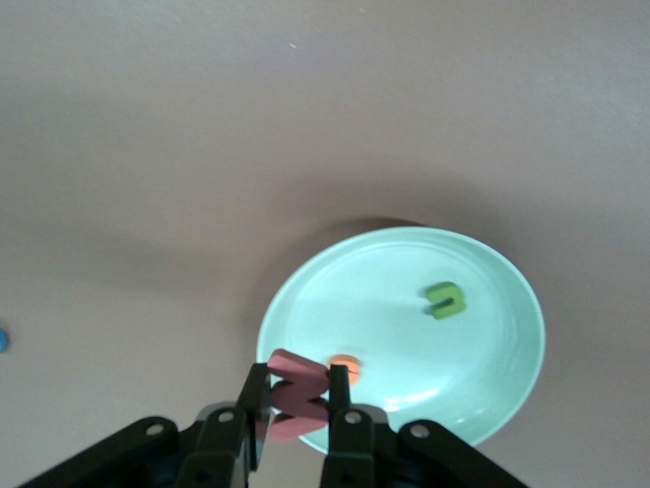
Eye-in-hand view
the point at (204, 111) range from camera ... 24.1 centimetres
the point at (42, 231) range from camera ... 26.9 centimetres
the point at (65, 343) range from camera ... 30.1 centimetres
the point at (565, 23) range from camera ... 22.3 centimetres
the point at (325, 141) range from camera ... 24.7 centimetres
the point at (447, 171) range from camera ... 25.2 centimetres
